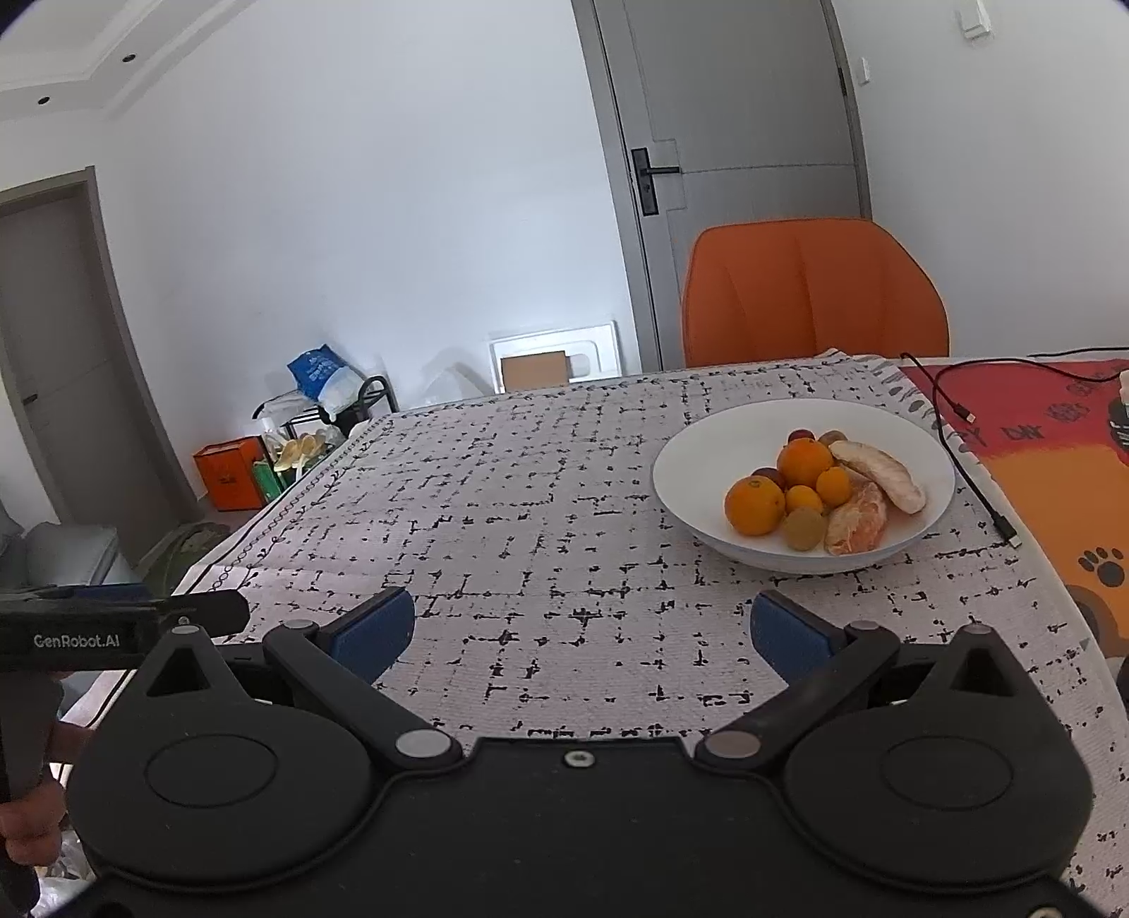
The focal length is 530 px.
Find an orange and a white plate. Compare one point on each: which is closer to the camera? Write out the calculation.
Orange: pixel (754, 501), depth: about 30.5 cm
White plate: pixel (696, 469), depth: about 37.1 cm
Comparison: 30.5 < 37.1
Closer to the camera: orange
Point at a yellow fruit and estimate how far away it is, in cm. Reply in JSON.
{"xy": [801, 495], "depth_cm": 30.9}
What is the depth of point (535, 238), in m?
1.699
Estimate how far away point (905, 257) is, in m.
0.727
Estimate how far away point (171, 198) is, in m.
1.696
